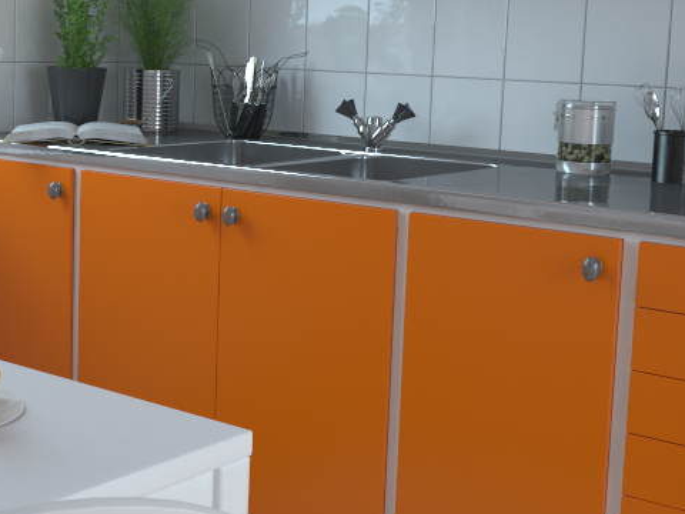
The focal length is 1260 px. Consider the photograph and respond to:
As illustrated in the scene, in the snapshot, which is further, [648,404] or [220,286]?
[220,286]

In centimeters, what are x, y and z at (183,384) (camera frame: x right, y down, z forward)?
(-34, 27, 267)

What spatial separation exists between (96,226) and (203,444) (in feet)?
5.68

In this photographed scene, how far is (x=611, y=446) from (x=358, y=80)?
1292 millimetres

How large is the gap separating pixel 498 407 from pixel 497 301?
7.3 inches

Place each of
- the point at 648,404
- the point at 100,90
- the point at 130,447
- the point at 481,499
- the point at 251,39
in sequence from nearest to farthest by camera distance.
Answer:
the point at 130,447, the point at 648,404, the point at 481,499, the point at 100,90, the point at 251,39

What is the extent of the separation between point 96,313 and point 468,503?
965 millimetres

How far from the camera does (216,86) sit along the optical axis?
3.14m

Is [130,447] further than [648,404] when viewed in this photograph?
No

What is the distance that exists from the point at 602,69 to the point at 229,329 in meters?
0.98

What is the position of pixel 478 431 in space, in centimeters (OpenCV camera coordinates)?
(24, 31, 228)

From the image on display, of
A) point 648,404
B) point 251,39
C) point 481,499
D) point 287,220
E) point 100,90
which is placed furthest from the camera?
point 251,39

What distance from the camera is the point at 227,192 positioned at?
254 cm

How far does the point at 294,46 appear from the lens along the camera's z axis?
3224 millimetres

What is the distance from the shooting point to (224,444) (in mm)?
1118

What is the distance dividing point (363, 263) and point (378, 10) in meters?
0.93

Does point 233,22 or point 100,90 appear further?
point 233,22

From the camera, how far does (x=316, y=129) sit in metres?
3.22

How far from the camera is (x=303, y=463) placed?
98.7 inches

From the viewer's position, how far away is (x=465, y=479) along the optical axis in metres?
2.30

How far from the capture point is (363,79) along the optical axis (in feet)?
10.2

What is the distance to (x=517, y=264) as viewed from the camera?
7.20 feet

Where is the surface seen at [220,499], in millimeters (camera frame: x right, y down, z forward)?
(-108, 214, 1126)
